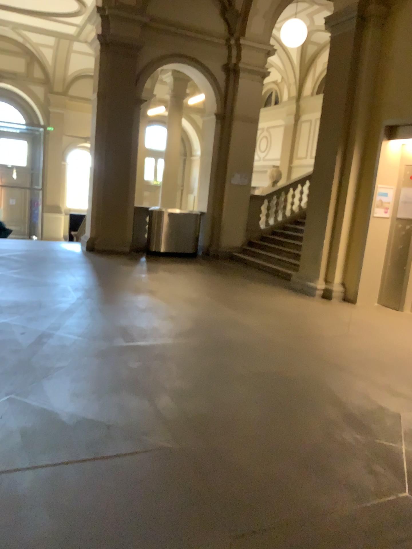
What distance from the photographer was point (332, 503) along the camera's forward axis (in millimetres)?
2242

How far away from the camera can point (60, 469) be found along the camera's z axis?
2285mm

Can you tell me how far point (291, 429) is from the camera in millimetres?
2920

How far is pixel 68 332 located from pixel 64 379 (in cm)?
107

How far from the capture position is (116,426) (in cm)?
274

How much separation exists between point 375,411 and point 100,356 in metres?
2.17

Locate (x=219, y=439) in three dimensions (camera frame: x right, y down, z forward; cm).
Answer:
(7, 98, 270)

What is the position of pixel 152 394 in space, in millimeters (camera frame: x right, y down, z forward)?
(-380, 849, 3215)

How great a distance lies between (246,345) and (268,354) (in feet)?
0.87

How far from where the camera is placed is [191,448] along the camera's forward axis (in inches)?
102

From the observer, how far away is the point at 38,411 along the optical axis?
111 inches

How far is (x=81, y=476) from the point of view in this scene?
225cm

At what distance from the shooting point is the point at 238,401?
10.6 ft

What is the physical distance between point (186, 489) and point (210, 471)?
0.19 m

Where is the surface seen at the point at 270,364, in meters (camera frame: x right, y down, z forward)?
(0.55, 0.80, 4.01)

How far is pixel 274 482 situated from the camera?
2.35 metres
